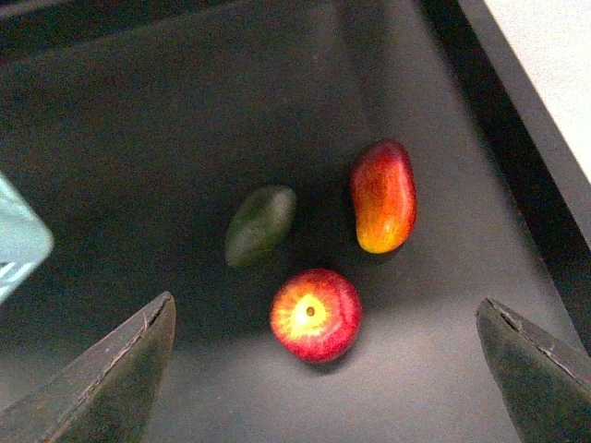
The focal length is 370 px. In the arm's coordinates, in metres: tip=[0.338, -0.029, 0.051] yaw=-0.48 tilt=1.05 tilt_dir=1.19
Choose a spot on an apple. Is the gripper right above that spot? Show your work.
Apple: pixel (316, 314)
Where the gripper would land: (347, 397)
Gap right in the image ≈ -0.020 m
Gap up in the image ≈ 0.056 m
Image right, in the arm's axes = (cos(yaw), sin(yaw)) = (cos(-0.48), sin(-0.48)) = (0.887, -0.462)
Image up, in the arm's axes = (-sin(yaw), cos(yaw)) = (0.462, 0.887)
Move = gap right * image right + gap up * image up = -0.020 * (0.887, -0.462) + 0.056 * (0.462, 0.887) = (0.008, 0.059) m
Goal = tip + move = (0.338, -0.029) + (0.008, 0.059) = (0.346, 0.030) m
Length of the move = sqrt(0.008^2 + 0.059^2) = 0.060 m
Lined up (within 0.02 m)? 0.060 >= 0.02, so no
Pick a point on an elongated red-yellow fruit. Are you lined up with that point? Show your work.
Elongated red-yellow fruit: pixel (383, 194)
Where the gripper would land: (347, 397)
Gap right in the image ≈ 0.045 m
Gap up in the image ≈ 0.172 m
Image right, in the arm's axes = (cos(yaw), sin(yaw)) = (cos(-0.48), sin(-0.48)) = (0.887, -0.462)
Image up, in the arm's axes = (-sin(yaw), cos(yaw)) = (0.462, 0.887)
Move = gap right * image right + gap up * image up = 0.045 * (0.887, -0.462) + 0.172 * (0.462, 0.887) = (0.119, 0.132) m
Goal = tip + move = (0.338, -0.029) + (0.119, 0.132) = (0.457, 0.103) m
Length of the move = sqrt(0.119^2 + 0.132^2) = 0.178 m
Lined up (within 0.02 m)? 0.178 >= 0.02, so no
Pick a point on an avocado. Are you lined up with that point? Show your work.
Avocado: pixel (261, 224)
Where the gripper would land: (347, 397)
Gap right in the image ≈ -0.074 m
Gap up in the image ≈ 0.150 m
Image right, in the arm's axes = (cos(yaw), sin(yaw)) = (cos(-0.48), sin(-0.48)) = (0.887, -0.462)
Image up, in the arm's axes = (-sin(yaw), cos(yaw)) = (0.462, 0.887)
Move = gap right * image right + gap up * image up = -0.074 * (0.887, -0.462) + 0.150 * (0.462, 0.887) = (0.004, 0.167) m
Goal = tip + move = (0.338, -0.029) + (0.004, 0.167) = (0.342, 0.138) m
Length of the move = sqrt(0.004^2 + 0.167^2) = 0.167 m
Lined up (within 0.02 m)? 0.167 >= 0.02, so no
